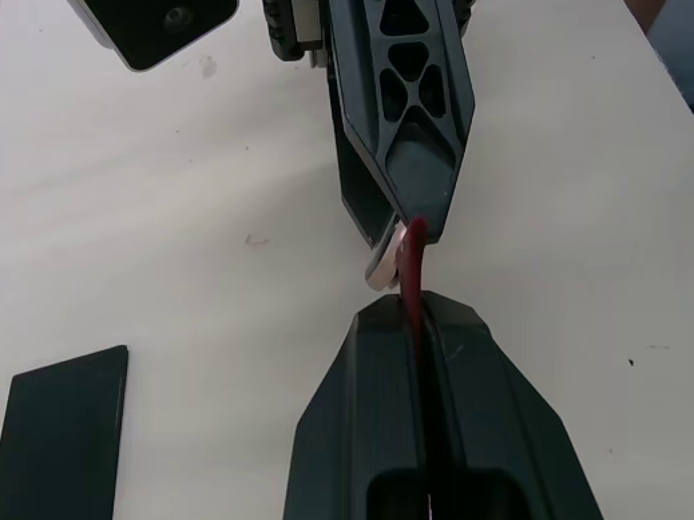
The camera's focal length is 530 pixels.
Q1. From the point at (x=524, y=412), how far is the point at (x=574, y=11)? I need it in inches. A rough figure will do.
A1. 10

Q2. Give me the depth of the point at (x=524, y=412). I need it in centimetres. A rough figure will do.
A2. 6

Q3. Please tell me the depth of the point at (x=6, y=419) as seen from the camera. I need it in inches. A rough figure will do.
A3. 10

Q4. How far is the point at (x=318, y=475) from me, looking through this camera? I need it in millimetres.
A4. 61

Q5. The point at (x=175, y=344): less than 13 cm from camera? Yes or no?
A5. No

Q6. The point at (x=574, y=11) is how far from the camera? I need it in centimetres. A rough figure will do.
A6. 26

